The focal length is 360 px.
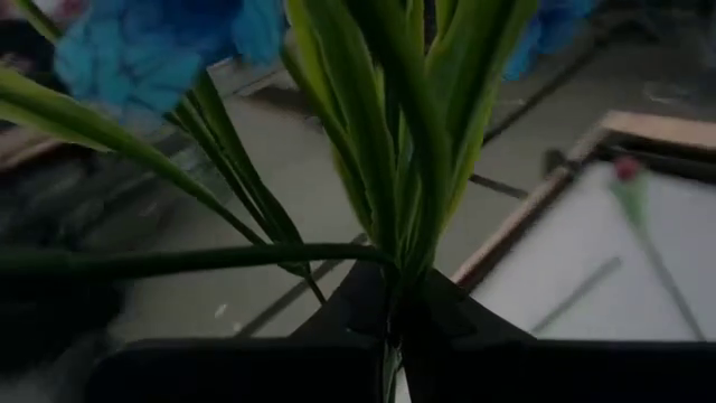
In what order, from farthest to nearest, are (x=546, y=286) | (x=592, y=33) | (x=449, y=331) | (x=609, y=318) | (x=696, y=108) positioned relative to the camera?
(x=592, y=33) → (x=696, y=108) → (x=546, y=286) → (x=609, y=318) → (x=449, y=331)

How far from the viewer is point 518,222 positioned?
0.581m

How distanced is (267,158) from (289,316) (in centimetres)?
174.4

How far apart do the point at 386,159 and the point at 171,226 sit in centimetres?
301.2

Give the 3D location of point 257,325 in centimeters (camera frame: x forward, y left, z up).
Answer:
(179.8, 51.0, -59.8)

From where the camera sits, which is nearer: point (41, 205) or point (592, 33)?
point (41, 205)

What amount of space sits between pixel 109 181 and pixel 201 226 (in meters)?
0.673

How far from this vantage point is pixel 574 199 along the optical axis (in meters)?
0.597

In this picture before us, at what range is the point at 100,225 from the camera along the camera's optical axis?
8.559 feet

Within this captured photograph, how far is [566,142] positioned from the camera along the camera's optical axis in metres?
2.206

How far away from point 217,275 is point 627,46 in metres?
3.645

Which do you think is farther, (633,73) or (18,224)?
(633,73)

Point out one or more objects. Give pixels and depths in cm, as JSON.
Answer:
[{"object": "leaves", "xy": [380, 134], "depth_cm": 7.7}]

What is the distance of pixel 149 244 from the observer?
2.608 metres

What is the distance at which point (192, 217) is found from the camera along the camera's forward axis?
2.748 m

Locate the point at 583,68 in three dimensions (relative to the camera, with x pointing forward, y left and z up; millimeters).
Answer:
(2886, -1795, 1095)

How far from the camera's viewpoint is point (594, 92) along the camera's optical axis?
8.417ft

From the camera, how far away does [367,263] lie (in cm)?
9.2
